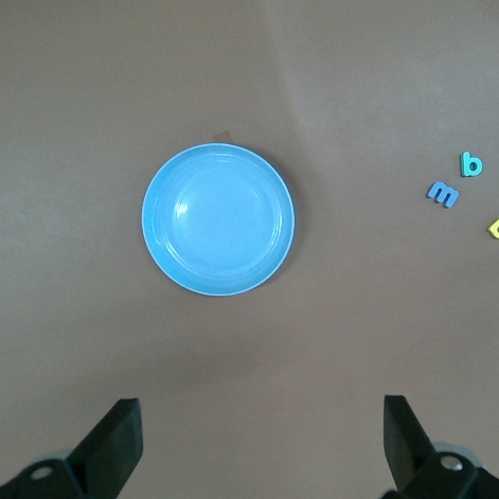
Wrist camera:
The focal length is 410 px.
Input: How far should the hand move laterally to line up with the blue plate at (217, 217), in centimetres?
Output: I'd say 8.7 centimetres to the left.
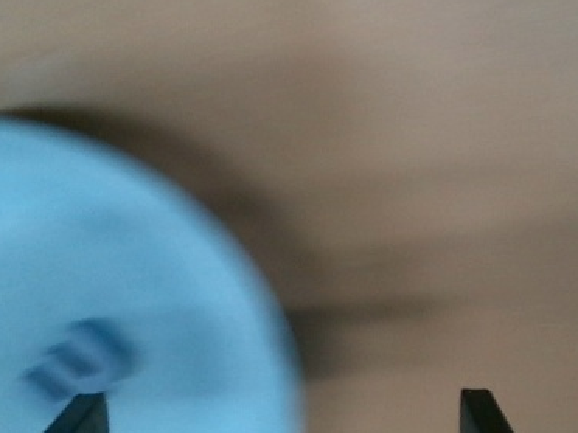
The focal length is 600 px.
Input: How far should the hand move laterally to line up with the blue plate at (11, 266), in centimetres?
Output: I'd say 9.8 centimetres to the left.
